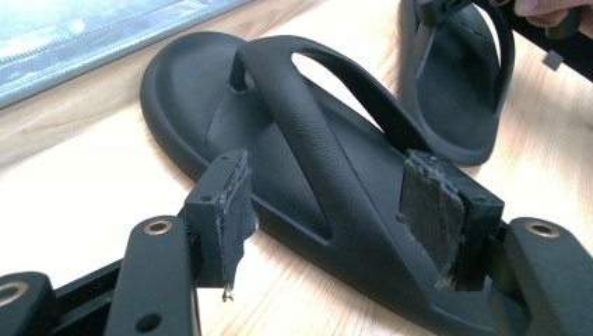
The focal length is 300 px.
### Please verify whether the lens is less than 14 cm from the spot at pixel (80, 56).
no

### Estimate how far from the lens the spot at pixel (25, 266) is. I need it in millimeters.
140 mm

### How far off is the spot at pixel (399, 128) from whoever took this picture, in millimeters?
198 mm

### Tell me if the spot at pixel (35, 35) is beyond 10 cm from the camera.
yes

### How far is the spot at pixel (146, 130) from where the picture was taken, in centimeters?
19.2 cm

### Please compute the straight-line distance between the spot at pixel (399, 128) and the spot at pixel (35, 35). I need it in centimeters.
25.1 cm

